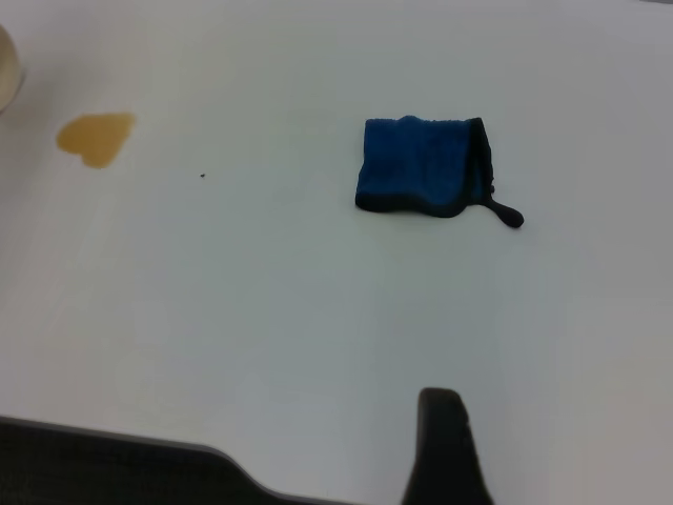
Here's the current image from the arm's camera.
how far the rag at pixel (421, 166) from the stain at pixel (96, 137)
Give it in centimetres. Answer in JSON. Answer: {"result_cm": 31.2}
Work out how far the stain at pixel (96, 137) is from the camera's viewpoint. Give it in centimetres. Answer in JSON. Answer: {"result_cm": 61.9}
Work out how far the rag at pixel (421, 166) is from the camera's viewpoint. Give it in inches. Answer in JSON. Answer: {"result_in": 23.0}
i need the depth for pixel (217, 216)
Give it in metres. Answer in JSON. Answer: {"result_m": 0.572}
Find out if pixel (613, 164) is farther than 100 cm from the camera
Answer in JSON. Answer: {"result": false}
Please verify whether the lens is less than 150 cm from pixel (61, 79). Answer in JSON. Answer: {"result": true}
